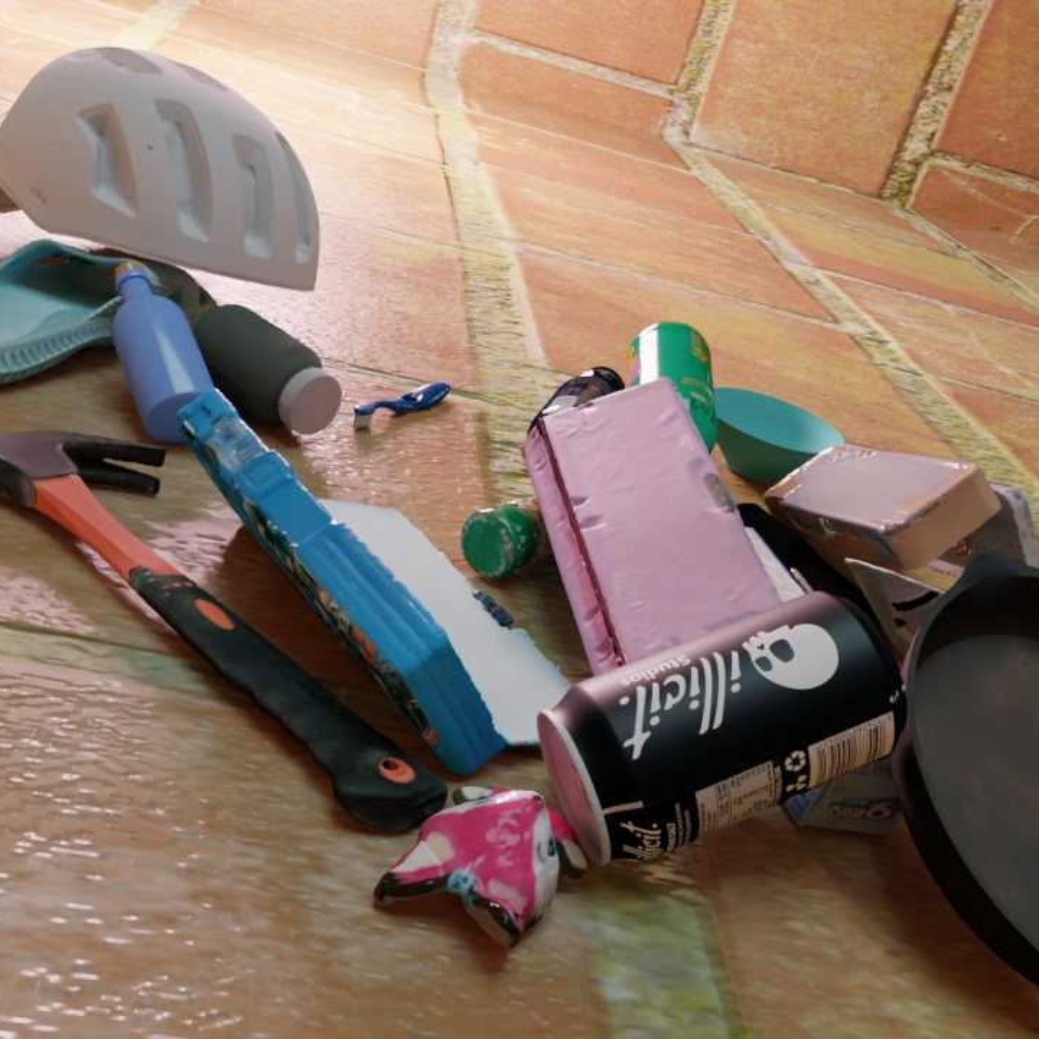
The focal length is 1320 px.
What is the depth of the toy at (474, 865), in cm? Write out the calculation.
Edges: (374, 894), (586, 860)
True span ≈ 8.7 cm
Apparent span = √((586 − 374)² + (894 − 860)²) = 215 px
Distance from the camera = focal length × true span ÷ apparent span = 1320 × 8.7 ÷ 215 = 53.4 cm
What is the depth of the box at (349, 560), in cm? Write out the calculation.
Edges: (218, 391), (525, 746)
True span ≈ 24.1 cm
Apparent span = √((525 − 218)² + (746 − 391)²) = 469 px
Distance from the camera = focal length × true span ÷ apparent span = 1320 × 24.1 ÷ 469 = 67.8 cm
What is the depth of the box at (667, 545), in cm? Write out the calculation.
Edges: (593, 398), (686, 643)
True span ≈ 14.3 cm
Apparent span = √((686 − 593)² + (643 − 398)²) = 262 px
Distance from the camera = focal length × true span ÷ apparent span = 1320 × 14.3 ÷ 262 = 72.0 cm
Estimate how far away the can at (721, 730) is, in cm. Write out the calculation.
Edges: (555, 795), (894, 662)
True span ≈ 15.8 cm
Apparent span = √((894 − 555)² + (795 − 662)²) = 364 px
Distance from the camera = focal length × true span ÷ apparent span = 1320 × 15.8 ÷ 364 = 57.3 cm
